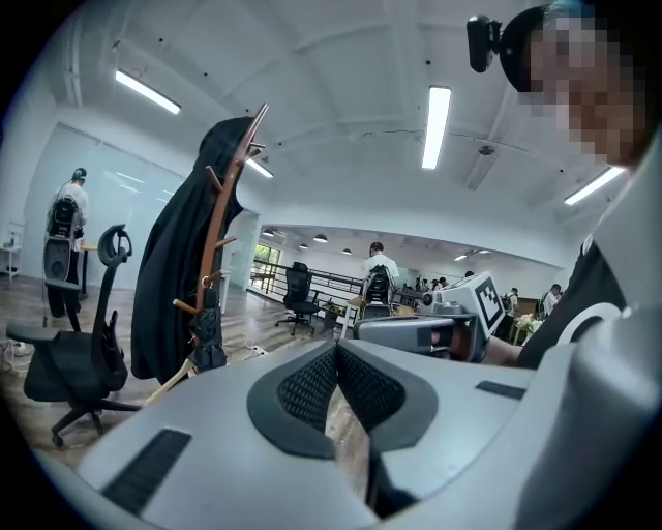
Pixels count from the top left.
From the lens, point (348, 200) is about 341 cm away.
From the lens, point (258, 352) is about 159 cm away.
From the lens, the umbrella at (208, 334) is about 36 cm away.
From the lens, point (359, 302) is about 230 cm away.
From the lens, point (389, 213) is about 307 cm away.
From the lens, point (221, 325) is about 194 cm away.
